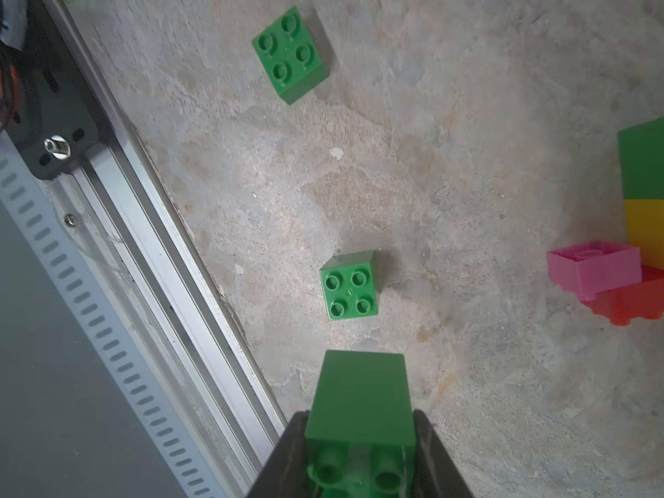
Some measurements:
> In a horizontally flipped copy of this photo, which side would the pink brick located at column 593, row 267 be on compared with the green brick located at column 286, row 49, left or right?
Left.
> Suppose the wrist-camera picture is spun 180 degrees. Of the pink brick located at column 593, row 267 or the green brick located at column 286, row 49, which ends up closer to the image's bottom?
The green brick.
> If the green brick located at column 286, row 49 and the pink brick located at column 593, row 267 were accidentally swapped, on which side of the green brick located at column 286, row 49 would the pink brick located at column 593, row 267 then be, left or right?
Left.
